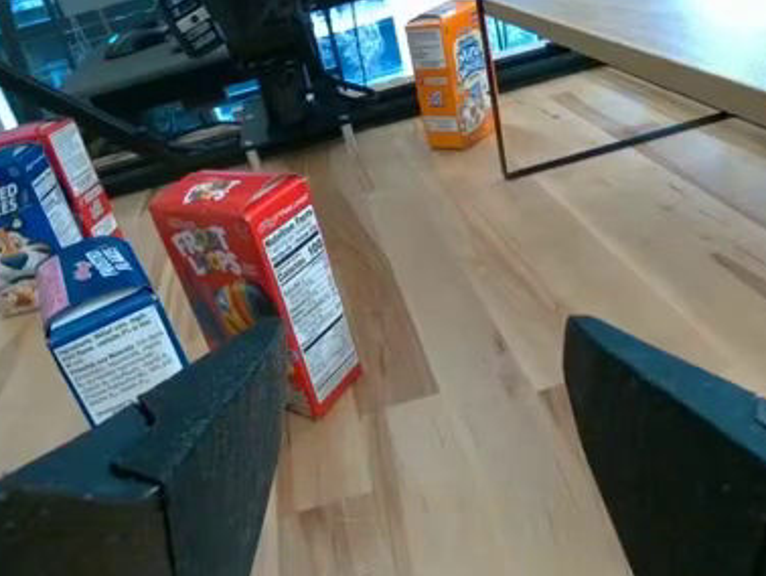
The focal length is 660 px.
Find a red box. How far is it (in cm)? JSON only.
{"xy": [234, 218], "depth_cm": 28.9}
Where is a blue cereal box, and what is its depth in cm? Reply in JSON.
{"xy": [118, 353], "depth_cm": 23.7}
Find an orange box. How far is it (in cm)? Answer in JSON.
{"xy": [446, 49], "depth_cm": 58.2}
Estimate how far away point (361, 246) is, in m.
0.501
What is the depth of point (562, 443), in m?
0.292
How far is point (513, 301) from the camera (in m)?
0.394
